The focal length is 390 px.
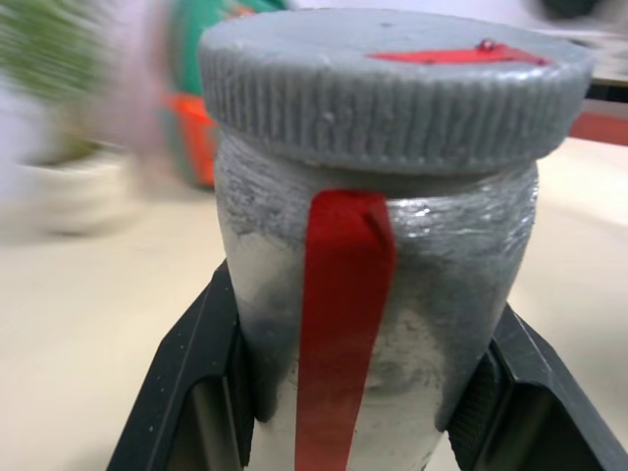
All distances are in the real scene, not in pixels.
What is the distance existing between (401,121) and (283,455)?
0.204 ft

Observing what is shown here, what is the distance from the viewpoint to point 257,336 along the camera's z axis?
6.1cm

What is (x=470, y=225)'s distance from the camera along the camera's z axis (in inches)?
2.12

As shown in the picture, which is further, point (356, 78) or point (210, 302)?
point (210, 302)

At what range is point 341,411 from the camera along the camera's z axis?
0.06 metres

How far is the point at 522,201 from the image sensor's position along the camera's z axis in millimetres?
56

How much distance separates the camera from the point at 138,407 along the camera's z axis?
56 millimetres

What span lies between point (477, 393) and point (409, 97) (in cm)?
4.8

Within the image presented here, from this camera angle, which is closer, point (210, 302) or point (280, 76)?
point (280, 76)

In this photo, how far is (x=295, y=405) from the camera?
0.06m

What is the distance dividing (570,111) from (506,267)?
2.3 centimetres

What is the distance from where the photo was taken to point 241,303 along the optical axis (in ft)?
0.20

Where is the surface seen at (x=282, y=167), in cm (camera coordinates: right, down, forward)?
(-0.4, -1.0, 5.5)

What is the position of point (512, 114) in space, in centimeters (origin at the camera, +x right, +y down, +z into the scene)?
(2.5, -1.5, 4.8)

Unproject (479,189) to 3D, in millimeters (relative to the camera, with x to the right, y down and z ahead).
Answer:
(23, -6, 54)

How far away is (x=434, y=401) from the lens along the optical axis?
0.203 ft

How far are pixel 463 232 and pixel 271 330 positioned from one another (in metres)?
0.03

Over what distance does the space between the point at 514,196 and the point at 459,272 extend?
0.045 ft

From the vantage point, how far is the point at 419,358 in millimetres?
56
